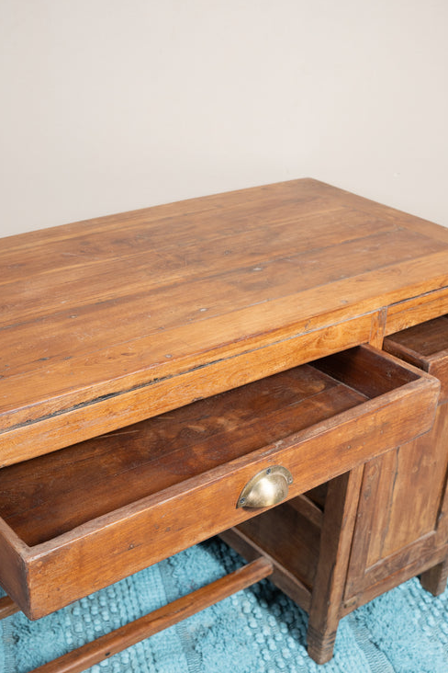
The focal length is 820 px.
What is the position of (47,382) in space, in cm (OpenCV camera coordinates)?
(-22, 6, 100)

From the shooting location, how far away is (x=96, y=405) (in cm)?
101

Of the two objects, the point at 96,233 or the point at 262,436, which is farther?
the point at 96,233

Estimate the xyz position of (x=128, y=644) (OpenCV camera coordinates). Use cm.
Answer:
(-17, 55, 143)

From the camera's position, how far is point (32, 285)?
125cm

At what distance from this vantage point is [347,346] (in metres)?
1.25

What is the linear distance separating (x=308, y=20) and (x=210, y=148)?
34 centimetres

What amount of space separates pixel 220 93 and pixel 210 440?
3.12ft

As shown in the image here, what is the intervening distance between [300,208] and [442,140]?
2.11 feet

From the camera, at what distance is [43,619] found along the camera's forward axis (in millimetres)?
1629

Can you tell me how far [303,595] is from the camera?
1572mm

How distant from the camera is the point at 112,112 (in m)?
1.71

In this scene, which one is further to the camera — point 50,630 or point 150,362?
point 50,630

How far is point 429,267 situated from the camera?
4.51 ft

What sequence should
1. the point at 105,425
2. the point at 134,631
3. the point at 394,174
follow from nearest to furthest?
the point at 105,425 < the point at 134,631 < the point at 394,174

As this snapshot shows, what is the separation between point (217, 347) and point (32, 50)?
0.83m

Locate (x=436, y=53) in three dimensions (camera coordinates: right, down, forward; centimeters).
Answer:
(49, -65, 197)

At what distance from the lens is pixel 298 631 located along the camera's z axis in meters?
1.64

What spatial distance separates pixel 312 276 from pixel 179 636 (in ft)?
2.61

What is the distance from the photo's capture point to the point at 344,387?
127 cm

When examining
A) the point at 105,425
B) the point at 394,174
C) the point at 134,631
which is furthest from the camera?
the point at 394,174

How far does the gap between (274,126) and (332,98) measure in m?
0.15

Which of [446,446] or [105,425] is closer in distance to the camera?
[105,425]
